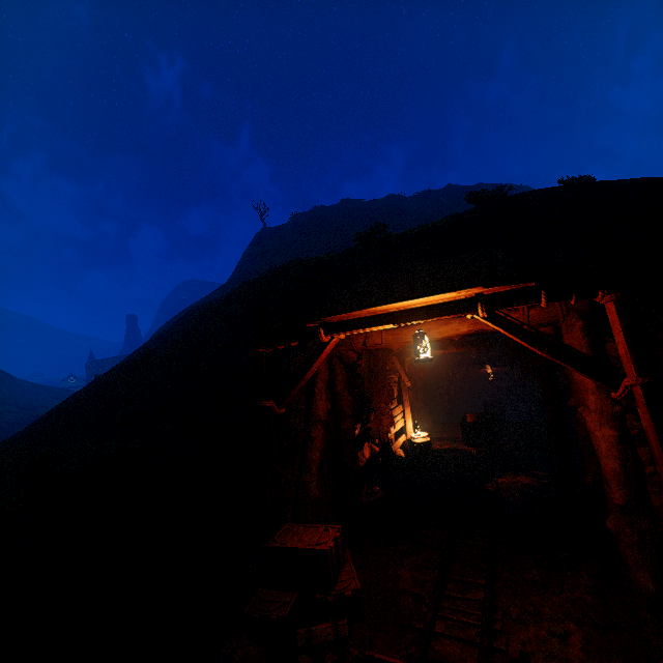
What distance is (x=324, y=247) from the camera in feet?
109

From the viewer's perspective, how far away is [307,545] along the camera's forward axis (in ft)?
16.5

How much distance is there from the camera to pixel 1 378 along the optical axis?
2111 inches

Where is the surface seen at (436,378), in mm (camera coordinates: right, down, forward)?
(5972, 2677, 18828)

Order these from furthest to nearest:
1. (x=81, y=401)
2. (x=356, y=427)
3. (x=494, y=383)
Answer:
(x=494, y=383), (x=81, y=401), (x=356, y=427)

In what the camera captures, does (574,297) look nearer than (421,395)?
Yes

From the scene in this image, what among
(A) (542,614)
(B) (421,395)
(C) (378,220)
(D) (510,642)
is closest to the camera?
(D) (510,642)

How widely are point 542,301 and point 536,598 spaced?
4394 mm

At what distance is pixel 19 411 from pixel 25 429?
4489 cm

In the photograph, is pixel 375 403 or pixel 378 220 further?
pixel 378 220

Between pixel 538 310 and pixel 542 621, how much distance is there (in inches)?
174

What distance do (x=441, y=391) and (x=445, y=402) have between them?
1.79m

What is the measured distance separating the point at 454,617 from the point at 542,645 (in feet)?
3.44

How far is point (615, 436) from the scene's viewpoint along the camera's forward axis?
442 centimetres

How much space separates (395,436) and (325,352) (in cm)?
836

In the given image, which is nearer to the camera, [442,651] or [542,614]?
[442,651]

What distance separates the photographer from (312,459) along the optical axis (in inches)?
255

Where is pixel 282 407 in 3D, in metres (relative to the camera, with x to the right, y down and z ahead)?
(-0.84, 1.30, 5.66)

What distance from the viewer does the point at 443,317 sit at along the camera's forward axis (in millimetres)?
4168

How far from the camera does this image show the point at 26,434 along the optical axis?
38.7 ft

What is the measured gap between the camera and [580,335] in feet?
16.9

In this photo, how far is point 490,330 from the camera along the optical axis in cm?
604

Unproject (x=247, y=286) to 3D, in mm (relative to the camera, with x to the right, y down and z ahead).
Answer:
(-3572, -1906, 14023)
